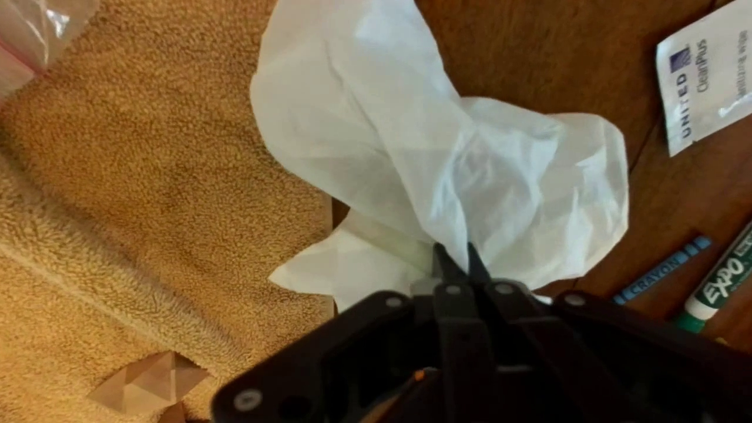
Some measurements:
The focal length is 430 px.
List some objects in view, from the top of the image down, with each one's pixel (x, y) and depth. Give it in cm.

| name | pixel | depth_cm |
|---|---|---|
| clear plastic bag | [33, 33] | 13.3 |
| white wipe packet | [703, 68] | 20.0 |
| brown towel | [145, 210] | 19.7 |
| blue crayon | [692, 248] | 26.2 |
| green Expo marker | [735, 267] | 26.5 |

